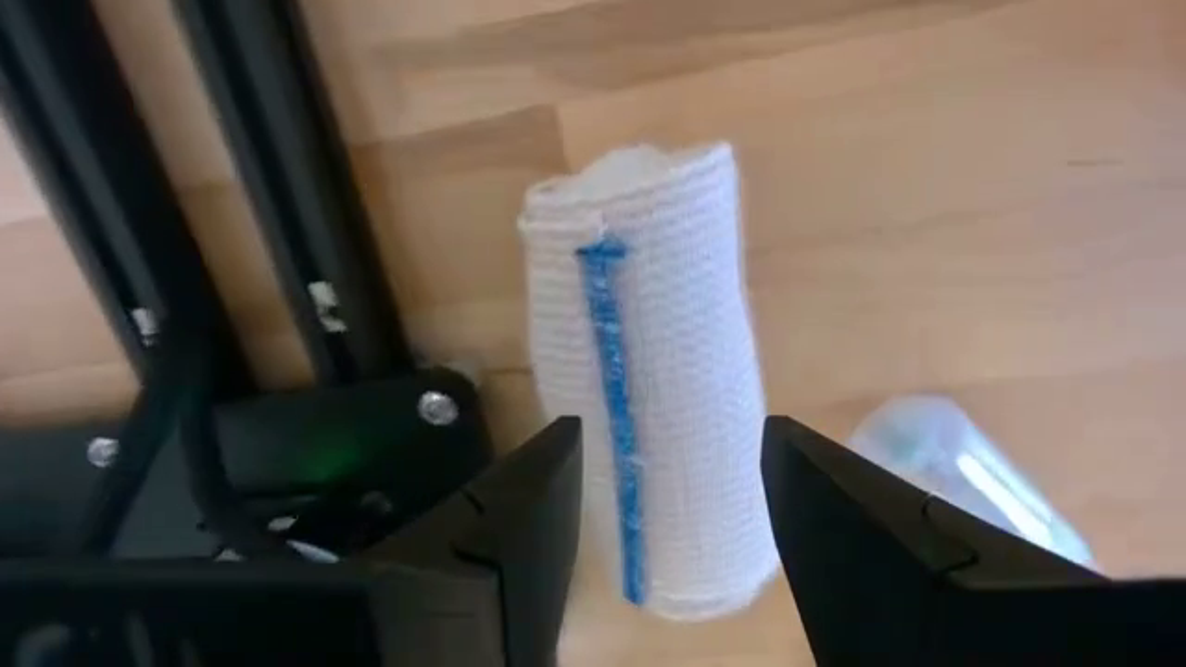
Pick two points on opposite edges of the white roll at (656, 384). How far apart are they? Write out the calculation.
Actual size: about 6.0 cm
Edge pixels: (541, 399), (759, 371)
Size in the image = sqrt((759 - 541)^2 + (399 - 371)^2) = 220 px
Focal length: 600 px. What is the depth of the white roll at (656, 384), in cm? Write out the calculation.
Distance = focal length * actual size / size in the image = 600 * 6.0 / 220 = 16.4 cm
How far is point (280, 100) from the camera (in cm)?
14.8
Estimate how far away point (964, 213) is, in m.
0.159
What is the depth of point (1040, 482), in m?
0.187
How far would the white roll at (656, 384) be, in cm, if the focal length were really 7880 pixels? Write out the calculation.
Distance = focal length * actual size / size in the image = 7880 * 6.0 / 220 = 214.9 cm
